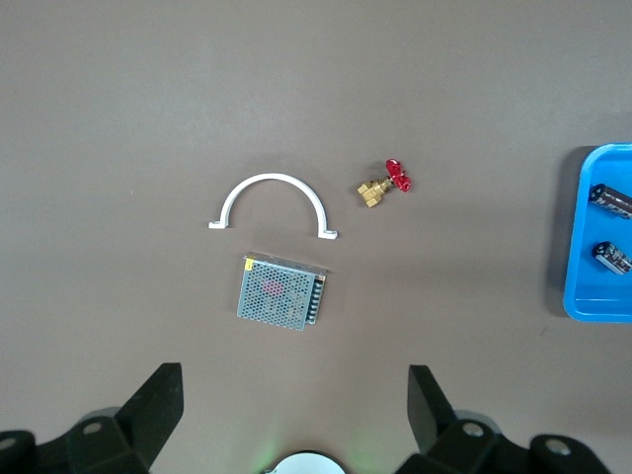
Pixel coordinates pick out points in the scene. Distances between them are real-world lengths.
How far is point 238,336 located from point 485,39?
1.953 feet

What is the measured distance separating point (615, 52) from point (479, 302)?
15.65 inches

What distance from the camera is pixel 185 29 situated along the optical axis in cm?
55.9

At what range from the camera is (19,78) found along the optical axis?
0.59 metres

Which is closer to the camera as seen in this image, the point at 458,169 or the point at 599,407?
the point at 458,169

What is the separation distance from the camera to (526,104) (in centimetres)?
54.4

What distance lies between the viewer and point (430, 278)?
611 millimetres

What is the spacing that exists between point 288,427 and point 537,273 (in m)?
0.50

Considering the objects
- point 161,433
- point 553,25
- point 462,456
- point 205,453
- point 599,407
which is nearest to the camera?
point 462,456

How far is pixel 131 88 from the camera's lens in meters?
0.58

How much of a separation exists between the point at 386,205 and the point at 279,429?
0.45 m

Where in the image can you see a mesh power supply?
(280, 293)

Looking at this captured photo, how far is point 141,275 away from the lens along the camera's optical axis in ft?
2.13

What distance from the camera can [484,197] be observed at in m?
0.58

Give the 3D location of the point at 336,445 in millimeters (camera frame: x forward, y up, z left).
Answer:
(692, -372, -31)

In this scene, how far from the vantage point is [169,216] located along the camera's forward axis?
2.046 ft

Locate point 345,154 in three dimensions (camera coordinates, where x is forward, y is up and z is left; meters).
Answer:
(0.580, 0.131, -0.039)

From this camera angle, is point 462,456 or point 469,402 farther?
point 469,402
